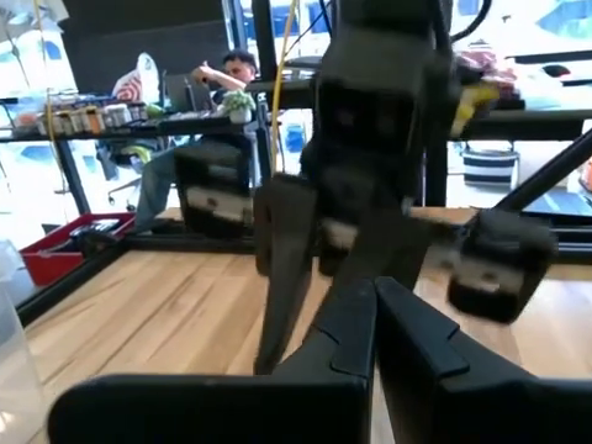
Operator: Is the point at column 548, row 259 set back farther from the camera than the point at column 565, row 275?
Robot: Nope
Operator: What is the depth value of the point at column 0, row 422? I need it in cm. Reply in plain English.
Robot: That's 31.6 centimeters.
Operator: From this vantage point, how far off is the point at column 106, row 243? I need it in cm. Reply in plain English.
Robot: Looks like 63.8 centimeters.
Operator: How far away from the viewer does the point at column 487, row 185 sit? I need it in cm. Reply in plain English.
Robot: The point at column 487, row 185 sits about 282.3 centimeters away.
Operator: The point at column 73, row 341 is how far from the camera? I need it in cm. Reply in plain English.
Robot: 45.3 centimeters, roughly.
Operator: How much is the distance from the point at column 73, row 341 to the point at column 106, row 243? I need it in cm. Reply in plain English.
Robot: Around 21.5 centimeters, point to point.
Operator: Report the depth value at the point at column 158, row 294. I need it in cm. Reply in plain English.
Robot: The camera is 52.2 centimeters from the point at column 158, row 294.
